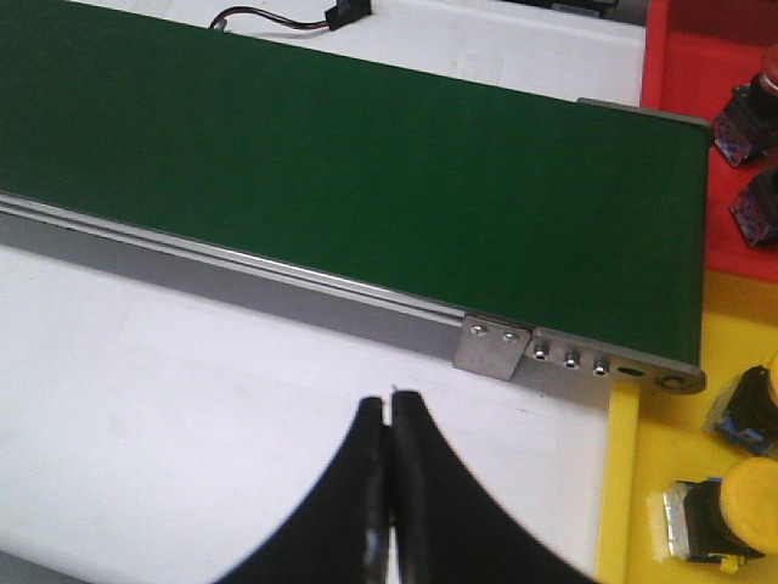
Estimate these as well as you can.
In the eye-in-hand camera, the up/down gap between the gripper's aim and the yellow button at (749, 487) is 9 cm down.
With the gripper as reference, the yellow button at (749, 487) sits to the right.
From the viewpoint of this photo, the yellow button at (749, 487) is 24 cm away.
